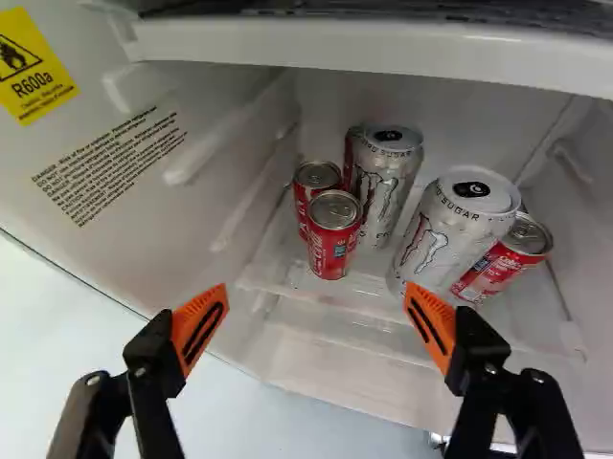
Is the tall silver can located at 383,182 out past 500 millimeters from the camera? no
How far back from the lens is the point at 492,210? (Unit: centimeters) Close to 15.3 centimeters.
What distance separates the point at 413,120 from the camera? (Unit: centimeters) I'd estimate 35.9 centimeters.
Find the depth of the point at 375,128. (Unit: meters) About 0.230 meters from the camera.
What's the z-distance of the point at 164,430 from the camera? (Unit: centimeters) Somewhere near 8.1 centimeters.
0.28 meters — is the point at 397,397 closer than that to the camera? no
